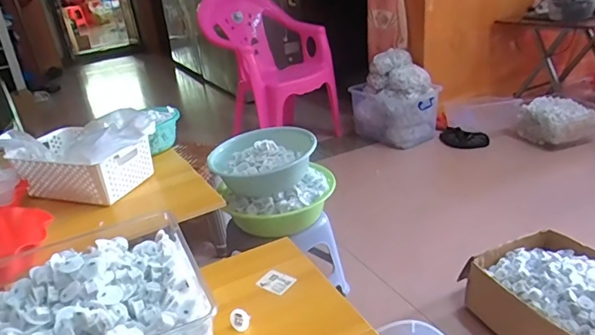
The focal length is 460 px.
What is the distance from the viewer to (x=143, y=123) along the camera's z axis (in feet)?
3.568

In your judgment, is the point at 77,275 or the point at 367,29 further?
the point at 367,29

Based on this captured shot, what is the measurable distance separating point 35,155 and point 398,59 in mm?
1640

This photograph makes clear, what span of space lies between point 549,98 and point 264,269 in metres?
1.721

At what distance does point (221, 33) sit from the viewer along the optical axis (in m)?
2.151

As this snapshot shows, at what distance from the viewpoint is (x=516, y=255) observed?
126.3cm

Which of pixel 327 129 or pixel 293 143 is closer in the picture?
pixel 293 143

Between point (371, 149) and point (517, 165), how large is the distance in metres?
0.637

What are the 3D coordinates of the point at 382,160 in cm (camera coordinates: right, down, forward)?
(39.2, -3.0, 215.5)

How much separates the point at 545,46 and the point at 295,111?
1195 millimetres

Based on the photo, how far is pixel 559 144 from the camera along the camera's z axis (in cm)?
197.7

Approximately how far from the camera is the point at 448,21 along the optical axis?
222.9 cm

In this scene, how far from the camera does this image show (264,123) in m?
2.183

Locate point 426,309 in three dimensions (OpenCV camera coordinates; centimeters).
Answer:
(37.4, 41.0, 134.5)

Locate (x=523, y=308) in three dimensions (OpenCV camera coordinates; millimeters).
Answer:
(541, 337, 1117)

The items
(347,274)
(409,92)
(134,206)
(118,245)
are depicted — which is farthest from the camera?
(409,92)

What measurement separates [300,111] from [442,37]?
78.7cm

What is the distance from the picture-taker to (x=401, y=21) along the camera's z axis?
2225mm

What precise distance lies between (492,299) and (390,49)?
4.497 ft

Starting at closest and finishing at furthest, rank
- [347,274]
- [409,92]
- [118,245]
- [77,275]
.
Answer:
[77,275] → [118,245] → [347,274] → [409,92]

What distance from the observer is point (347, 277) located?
56.83 inches

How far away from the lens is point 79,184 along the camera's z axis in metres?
0.995

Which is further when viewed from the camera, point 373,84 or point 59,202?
point 373,84
